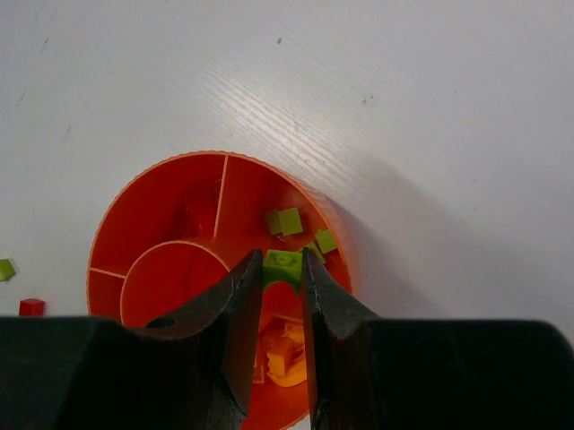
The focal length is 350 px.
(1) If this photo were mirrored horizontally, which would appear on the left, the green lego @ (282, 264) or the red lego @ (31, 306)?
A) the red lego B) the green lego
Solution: B
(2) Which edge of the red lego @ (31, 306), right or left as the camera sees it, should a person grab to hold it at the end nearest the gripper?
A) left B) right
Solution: B
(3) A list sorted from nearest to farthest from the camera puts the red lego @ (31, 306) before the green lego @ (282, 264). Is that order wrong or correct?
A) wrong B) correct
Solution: A
